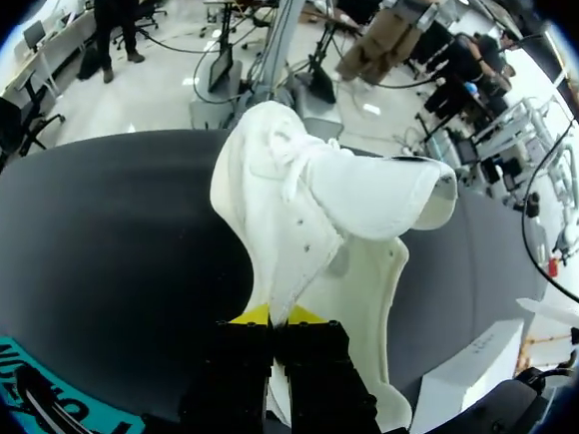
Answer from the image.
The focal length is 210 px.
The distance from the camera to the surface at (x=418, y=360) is 23.3 cm.
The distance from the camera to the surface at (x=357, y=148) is 139.2 cm.
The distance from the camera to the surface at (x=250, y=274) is 21.9 cm.
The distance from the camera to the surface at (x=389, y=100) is 181.0 cm.
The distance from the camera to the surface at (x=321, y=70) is 87.3 cm.
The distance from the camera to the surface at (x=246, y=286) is 21.4 cm.
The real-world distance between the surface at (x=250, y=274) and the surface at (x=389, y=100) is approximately 234.1 cm.
